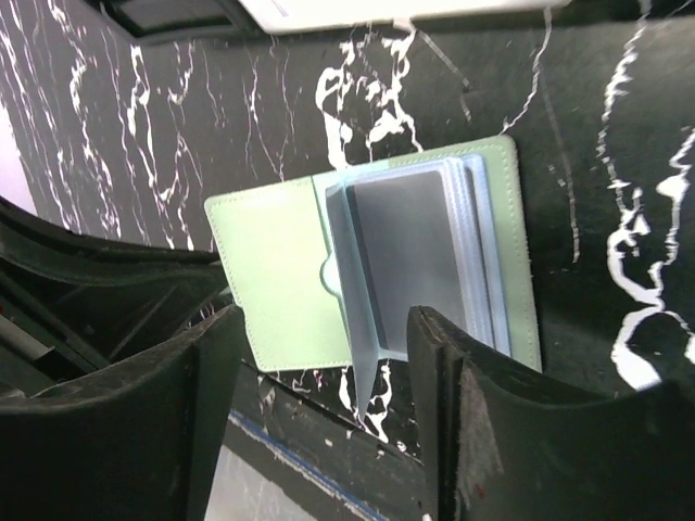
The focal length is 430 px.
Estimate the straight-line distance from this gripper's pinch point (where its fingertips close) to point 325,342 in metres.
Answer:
0.087

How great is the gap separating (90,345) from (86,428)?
16.1cm

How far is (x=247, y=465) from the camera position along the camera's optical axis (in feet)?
1.369

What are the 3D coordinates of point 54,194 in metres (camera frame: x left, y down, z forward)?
(0.368, -0.088, 0.530)

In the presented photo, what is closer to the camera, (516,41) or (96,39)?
(516,41)

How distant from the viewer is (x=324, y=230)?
0.211 metres

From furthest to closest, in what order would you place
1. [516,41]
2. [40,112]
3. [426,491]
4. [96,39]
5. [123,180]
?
1. [40,112]
2. [123,180]
3. [96,39]
4. [426,491]
5. [516,41]

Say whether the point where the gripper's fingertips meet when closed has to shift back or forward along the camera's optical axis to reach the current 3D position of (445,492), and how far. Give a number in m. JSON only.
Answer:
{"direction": "back", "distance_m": 0.053}

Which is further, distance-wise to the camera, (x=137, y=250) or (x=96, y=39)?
(x=96, y=39)

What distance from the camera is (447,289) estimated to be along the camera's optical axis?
18.8 cm

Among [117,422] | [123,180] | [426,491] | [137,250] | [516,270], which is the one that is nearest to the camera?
[117,422]

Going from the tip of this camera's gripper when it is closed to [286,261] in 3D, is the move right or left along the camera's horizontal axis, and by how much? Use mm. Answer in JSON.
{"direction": "left", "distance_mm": 24}

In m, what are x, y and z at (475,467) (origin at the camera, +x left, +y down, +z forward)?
(-0.023, 0.037, 0.077)

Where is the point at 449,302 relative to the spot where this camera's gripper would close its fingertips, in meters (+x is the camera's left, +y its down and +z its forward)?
(-0.053, 0.000, 0.041)

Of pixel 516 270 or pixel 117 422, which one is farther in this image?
pixel 516 270

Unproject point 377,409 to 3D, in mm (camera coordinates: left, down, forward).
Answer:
(-18, 89, 262)

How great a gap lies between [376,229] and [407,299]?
0.121ft

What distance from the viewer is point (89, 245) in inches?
8.00

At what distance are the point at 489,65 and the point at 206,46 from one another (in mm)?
179

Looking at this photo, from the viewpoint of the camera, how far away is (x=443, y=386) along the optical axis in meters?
0.097

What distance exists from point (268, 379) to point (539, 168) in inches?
10.19

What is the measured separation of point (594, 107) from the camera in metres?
0.141

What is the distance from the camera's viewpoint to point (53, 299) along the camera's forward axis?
18.0cm

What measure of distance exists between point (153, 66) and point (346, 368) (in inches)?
9.80

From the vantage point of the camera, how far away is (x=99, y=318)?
7.97 inches

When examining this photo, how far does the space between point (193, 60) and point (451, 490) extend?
0.278 m

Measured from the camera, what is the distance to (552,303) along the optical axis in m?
0.171
